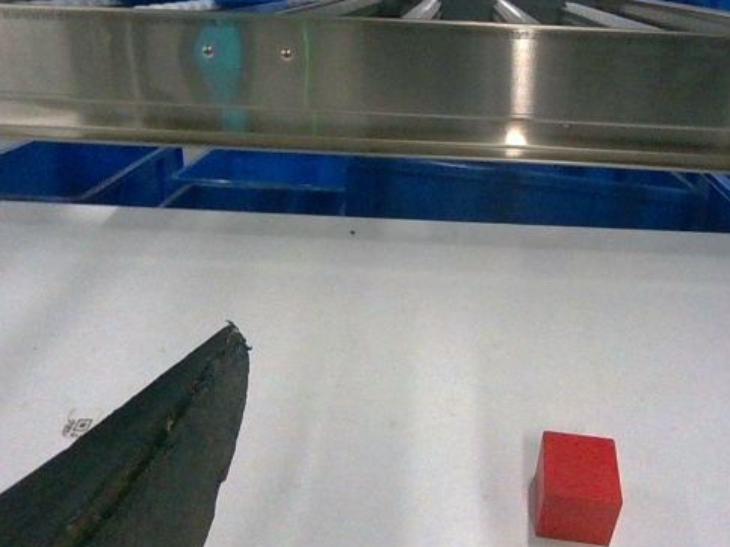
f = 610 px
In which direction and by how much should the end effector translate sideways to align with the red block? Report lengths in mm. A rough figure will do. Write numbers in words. right fifty-one millimetres
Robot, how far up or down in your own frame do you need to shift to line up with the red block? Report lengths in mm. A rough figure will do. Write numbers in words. down one hundred seventy-four millimetres
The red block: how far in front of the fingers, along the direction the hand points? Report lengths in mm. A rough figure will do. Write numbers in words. one hundred five millimetres
